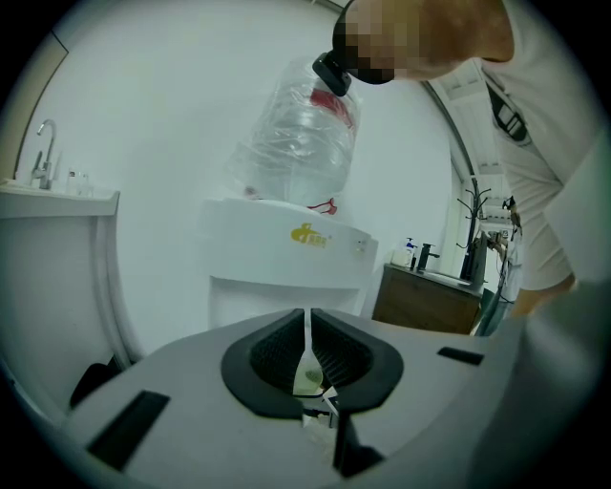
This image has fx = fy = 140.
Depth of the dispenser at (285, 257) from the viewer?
Roughly 186 millimeters
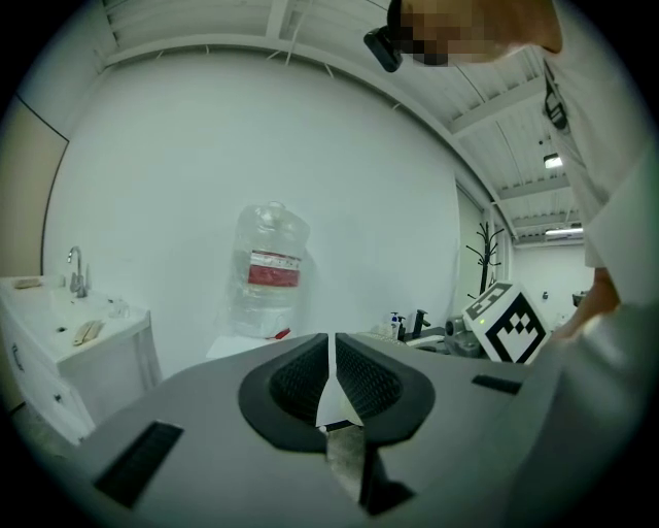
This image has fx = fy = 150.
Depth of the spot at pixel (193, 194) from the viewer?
Roughly 546 millimeters
